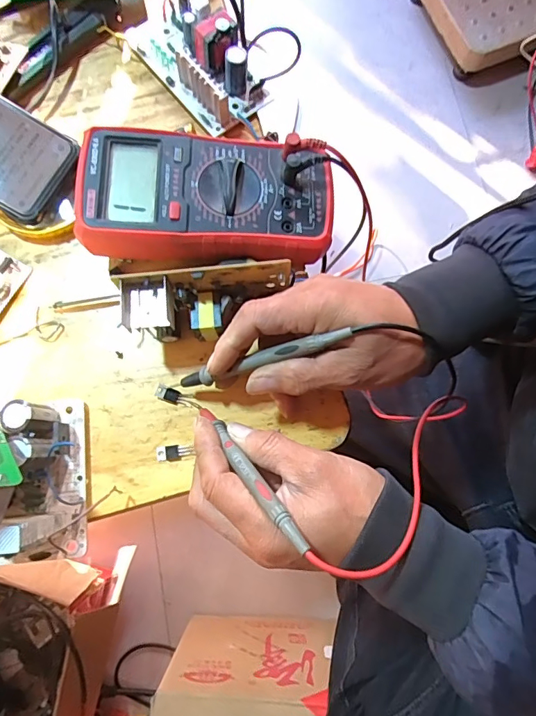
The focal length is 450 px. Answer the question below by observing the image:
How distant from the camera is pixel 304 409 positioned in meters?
0.337

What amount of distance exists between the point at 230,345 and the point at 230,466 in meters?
0.075

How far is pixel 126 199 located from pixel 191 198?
47 millimetres

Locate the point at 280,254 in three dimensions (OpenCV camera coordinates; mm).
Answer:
(9, -76, 334)

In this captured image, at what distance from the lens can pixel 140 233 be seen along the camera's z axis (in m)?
0.312

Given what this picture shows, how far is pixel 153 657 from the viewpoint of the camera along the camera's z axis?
0.801 m

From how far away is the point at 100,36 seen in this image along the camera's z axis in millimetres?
392

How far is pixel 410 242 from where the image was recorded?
0.943 meters

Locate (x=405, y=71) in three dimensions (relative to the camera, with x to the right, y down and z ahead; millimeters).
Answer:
(310, -648, 1025)

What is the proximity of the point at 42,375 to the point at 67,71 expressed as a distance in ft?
0.872

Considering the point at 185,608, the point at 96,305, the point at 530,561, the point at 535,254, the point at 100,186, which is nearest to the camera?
the point at 530,561

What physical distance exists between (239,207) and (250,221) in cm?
1.3

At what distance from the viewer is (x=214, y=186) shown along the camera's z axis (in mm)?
326

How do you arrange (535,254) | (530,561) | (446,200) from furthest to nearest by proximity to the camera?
(446,200), (535,254), (530,561)

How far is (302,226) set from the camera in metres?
0.327

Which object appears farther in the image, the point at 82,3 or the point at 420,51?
the point at 420,51

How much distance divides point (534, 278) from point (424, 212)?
0.750 meters

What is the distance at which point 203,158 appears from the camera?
1.080 ft

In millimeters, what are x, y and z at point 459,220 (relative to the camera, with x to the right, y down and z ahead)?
(406, -290, 958)

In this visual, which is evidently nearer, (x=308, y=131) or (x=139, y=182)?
(x=139, y=182)

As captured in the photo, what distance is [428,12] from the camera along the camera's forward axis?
3.291 feet

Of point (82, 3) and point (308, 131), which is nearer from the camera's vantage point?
point (82, 3)

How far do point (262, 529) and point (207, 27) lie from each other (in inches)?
14.73
